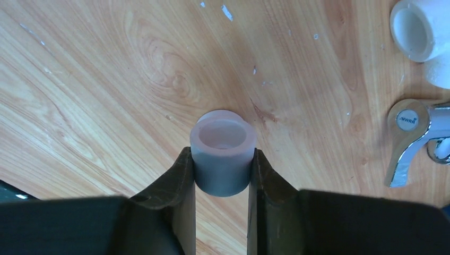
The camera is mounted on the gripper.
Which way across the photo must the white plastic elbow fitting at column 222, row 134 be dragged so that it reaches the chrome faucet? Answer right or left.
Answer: right
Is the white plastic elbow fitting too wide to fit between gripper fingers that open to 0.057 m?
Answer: no
